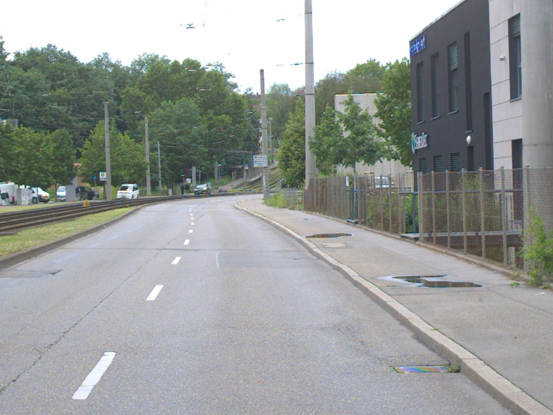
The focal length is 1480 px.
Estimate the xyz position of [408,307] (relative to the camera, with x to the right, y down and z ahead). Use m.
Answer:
(1.59, 1.20, 17.94)

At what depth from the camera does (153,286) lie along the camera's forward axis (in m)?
22.4

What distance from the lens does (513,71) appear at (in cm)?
4364

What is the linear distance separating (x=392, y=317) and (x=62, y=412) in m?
8.26

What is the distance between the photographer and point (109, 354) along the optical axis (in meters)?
13.6

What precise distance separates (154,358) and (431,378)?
102 inches

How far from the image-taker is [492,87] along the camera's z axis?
4710 cm

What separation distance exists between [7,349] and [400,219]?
29.9m

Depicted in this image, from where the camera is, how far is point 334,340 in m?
15.0

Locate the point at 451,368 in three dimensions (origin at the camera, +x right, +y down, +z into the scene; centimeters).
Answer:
(154, 140, 1305)

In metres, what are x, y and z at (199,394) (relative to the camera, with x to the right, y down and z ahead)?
(-0.57, 1.37, 10.96)

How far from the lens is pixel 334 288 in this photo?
2192cm

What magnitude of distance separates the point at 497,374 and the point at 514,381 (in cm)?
45

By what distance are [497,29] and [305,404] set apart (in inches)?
1430

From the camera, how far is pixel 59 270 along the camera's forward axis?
26.0 m

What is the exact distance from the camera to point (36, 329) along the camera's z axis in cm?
1561

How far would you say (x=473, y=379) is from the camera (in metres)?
12.2

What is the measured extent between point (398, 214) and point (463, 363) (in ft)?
98.6

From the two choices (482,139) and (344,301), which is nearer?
(344,301)

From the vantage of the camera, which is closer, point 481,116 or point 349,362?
point 349,362

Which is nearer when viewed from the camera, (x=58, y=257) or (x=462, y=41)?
(x=58, y=257)

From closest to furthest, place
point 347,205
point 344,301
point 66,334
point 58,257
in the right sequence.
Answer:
point 66,334 < point 344,301 < point 58,257 < point 347,205

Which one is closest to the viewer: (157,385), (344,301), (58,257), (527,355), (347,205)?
(157,385)
